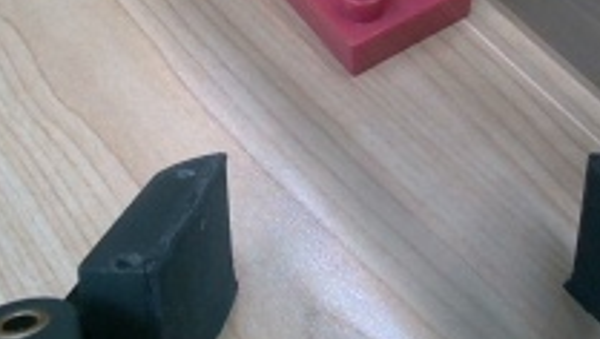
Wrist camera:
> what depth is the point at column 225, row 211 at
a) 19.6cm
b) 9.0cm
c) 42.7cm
b
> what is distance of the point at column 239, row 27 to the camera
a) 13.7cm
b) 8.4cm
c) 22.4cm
a
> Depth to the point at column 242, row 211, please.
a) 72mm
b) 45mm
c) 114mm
c
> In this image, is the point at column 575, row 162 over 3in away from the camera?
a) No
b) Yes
b
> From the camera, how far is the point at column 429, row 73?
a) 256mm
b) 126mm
b
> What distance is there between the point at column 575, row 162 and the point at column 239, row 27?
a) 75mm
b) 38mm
a
